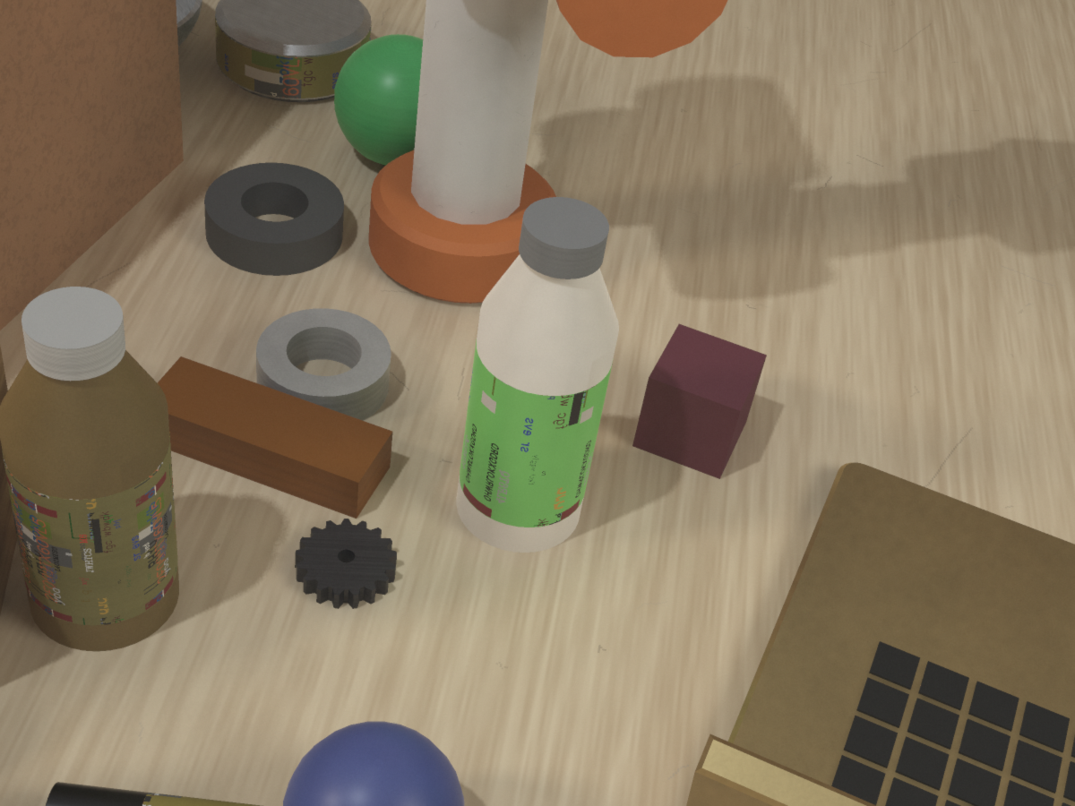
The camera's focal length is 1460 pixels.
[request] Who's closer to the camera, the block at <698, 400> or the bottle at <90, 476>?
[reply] bottle
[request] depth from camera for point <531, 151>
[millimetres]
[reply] 795
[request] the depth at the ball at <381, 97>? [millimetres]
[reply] 720
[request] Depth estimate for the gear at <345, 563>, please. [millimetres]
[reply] 557
